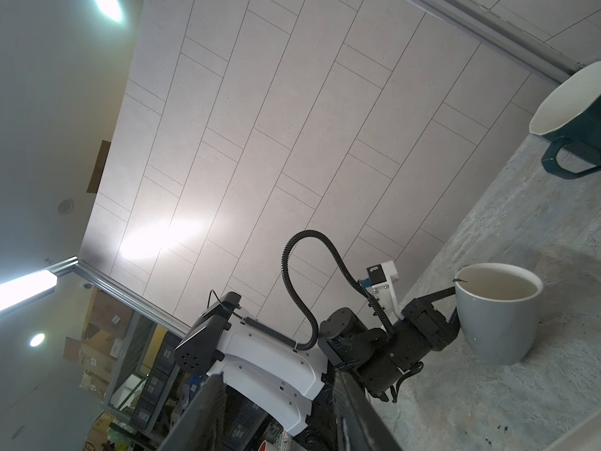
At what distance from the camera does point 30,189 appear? 1.609 meters
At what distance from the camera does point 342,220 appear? 0.710 meters
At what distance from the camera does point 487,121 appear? 0.633 meters
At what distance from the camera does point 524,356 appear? 0.338 meters
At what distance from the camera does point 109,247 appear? 0.792 meters
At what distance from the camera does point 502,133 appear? 0.635 meters
